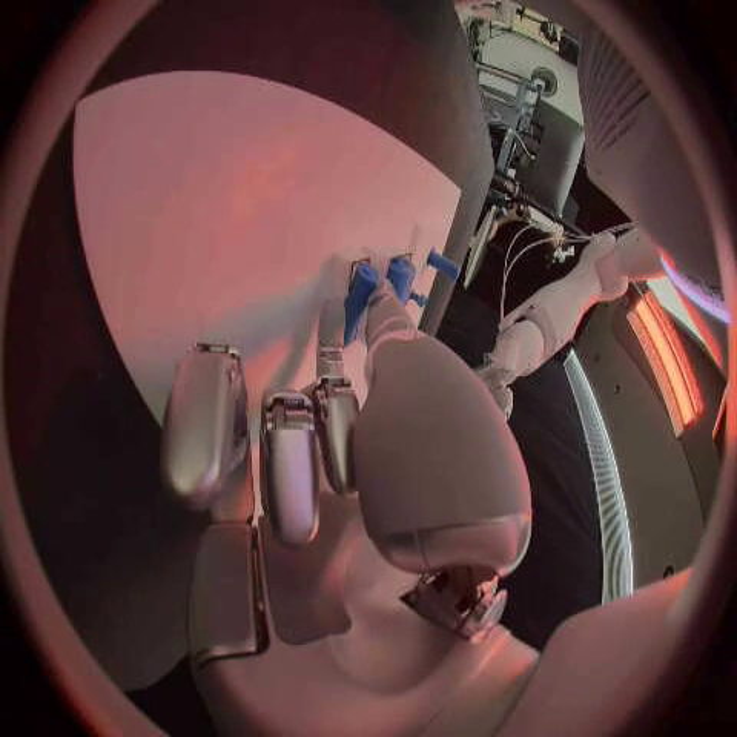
Operator: Along the viewing direction, how far away is the surface at x=238, y=343?
[a] 91 mm
[b] 178 mm
Robot: a
Operator: What's the distance to the surface at x=530, y=390 from the camera position?
[a] 556 mm
[b] 344 mm
[c] 900 mm
[d] 1458 mm
Robot: d
Operator: closer one? the surface at x=376, y=195 / the surface at x=224, y=307
[a] the surface at x=376, y=195
[b] the surface at x=224, y=307
Robot: b
Operator: Farther one, the surface at x=263, y=180 or the surface at x=532, y=418?
[a] the surface at x=263, y=180
[b] the surface at x=532, y=418
Robot: b
Operator: What's the camera's distance to the surface at x=538, y=340?
[a] 319 mm
[b] 581 mm
[c] 175 mm
Robot: a
Operator: What's the length of the vector from the surface at x=530, y=390 to the surface at x=263, y=180?
[a] 2063 mm
[b] 4516 mm
[c] 942 mm
[d] 430 mm
Robot: a
Operator: How far is it from the surface at x=532, y=418 over to the surface at x=538, y=340?
[a] 1391 mm
[b] 304 mm
[c] 650 mm
Robot: a
